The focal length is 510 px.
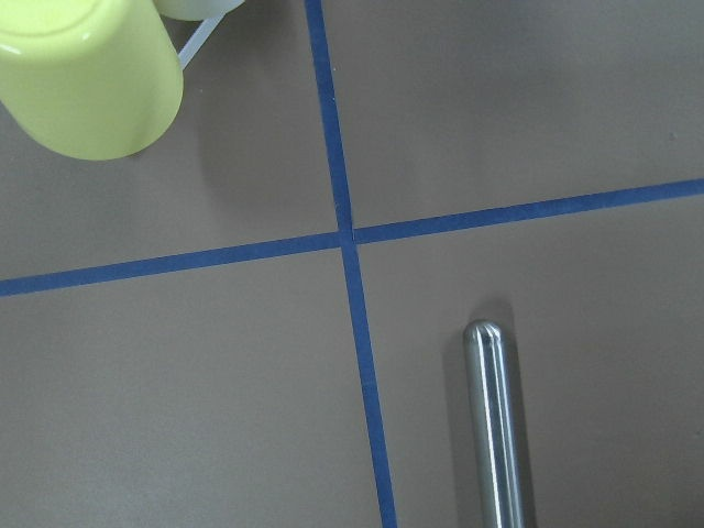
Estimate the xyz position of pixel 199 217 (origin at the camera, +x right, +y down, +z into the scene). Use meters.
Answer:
(-0.093, -0.030, 0.313)

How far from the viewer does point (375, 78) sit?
1.005 feet

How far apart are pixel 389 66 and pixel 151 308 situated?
0.208 meters

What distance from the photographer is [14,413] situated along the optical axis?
12.74 inches

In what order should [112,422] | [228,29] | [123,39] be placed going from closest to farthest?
[123,39] < [228,29] < [112,422]

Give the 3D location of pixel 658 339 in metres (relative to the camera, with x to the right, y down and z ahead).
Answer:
(0.194, 0.046, 0.324)

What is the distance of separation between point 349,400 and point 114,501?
0.165m

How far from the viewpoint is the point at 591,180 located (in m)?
0.314

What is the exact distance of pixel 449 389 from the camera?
1.069 feet

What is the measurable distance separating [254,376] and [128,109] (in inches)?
7.19

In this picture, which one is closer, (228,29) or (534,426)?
(228,29)

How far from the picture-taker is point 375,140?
1.016 ft

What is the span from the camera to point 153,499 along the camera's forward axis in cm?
33.0

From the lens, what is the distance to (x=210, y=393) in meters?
0.324

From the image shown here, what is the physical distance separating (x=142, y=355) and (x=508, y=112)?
271 mm

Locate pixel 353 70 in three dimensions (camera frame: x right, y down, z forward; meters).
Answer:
(0.001, -0.117, 0.306)

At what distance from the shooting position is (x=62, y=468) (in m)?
0.327

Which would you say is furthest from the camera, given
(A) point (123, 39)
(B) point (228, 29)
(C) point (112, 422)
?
(C) point (112, 422)

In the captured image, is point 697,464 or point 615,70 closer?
point 615,70

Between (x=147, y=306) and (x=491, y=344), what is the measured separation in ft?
0.700

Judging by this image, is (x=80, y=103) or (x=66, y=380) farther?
(x=66, y=380)

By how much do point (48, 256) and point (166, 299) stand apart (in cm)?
7.6

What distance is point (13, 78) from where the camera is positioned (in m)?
0.164
